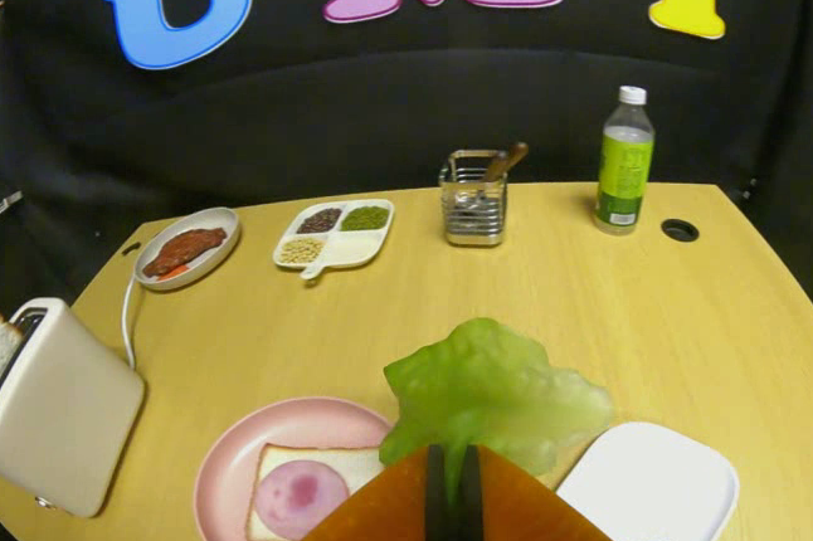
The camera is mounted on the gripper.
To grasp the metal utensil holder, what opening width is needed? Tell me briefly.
Maybe 7.7 cm.

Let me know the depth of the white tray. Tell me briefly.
Roughly 25.1 cm from the viewpoint.

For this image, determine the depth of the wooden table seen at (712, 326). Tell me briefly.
About 37.8 cm.

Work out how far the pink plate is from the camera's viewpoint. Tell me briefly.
The pink plate sits about 26.8 cm away.

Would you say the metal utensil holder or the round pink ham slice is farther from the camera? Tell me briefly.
The metal utensil holder.

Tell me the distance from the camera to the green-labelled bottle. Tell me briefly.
Looks like 43.7 cm.

